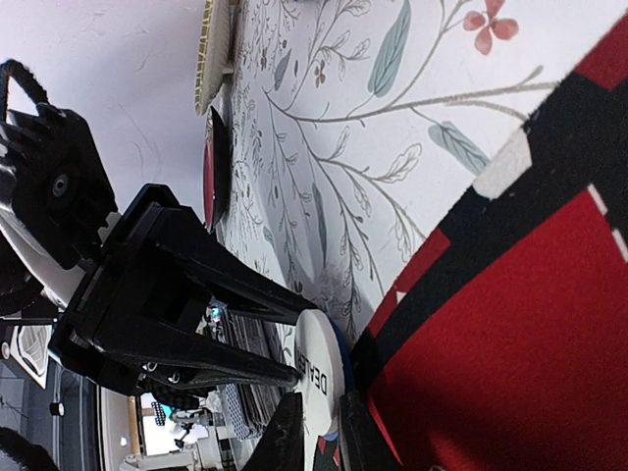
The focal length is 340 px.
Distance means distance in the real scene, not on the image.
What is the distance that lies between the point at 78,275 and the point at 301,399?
13.0 cm

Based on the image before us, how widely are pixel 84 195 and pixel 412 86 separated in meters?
0.11

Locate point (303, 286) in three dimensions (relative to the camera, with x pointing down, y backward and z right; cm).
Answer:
(2.5, -15.6, -0.6)

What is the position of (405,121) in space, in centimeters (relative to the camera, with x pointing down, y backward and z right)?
(-2.9, -8.2, 2.3)

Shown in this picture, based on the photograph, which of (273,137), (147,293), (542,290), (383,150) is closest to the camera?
(542,290)

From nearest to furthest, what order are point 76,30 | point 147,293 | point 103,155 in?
point 147,293 → point 76,30 → point 103,155

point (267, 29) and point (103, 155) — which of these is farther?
point (103, 155)

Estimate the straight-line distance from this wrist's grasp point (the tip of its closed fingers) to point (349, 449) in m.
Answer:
0.03

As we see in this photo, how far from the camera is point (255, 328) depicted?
8.45 inches

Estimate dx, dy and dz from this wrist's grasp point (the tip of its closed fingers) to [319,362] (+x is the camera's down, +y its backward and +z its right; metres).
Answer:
(-0.010, -0.011, 0.000)

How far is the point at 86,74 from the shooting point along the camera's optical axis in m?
0.40

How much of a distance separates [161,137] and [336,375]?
54.4cm

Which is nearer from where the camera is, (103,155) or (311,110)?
(311,110)

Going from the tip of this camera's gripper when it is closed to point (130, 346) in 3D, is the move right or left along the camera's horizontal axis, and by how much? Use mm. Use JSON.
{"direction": "left", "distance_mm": 72}

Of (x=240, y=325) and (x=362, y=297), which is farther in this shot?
(x=240, y=325)

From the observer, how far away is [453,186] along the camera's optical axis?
0.07 meters

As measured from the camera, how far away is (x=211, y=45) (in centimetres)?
28.7

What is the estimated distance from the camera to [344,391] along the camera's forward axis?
0.09 m

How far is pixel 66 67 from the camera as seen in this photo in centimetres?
37.3

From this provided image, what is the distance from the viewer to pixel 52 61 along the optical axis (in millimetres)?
357

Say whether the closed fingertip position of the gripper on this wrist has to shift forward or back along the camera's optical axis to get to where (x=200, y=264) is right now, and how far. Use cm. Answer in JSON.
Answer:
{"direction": "forward", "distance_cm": 3.8}

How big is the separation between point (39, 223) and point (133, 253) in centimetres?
5.5

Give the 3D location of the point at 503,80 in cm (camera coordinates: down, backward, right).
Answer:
(-2.9, -5.2, 3.6)

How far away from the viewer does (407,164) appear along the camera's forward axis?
83 mm

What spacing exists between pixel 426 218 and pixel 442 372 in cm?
3.7

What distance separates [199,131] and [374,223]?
0.52 metres

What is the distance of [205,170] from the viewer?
45.1 cm
